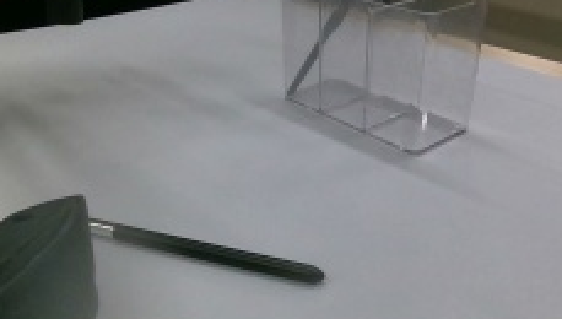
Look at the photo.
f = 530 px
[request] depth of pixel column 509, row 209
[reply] 10.6 inches
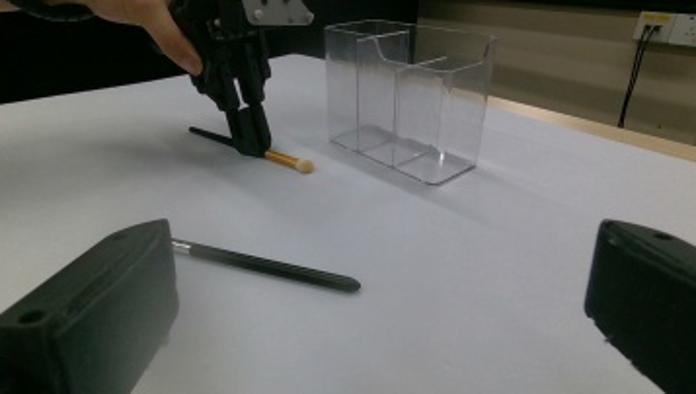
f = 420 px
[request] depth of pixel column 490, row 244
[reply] 10.2 inches
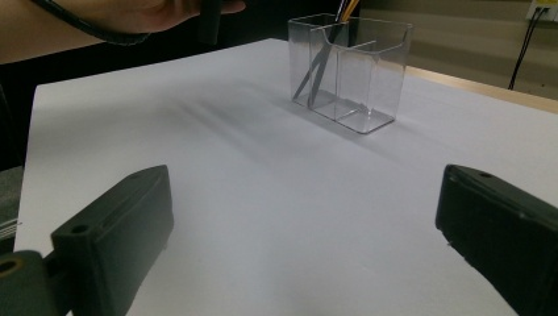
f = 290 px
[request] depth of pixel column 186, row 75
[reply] 19.9 inches
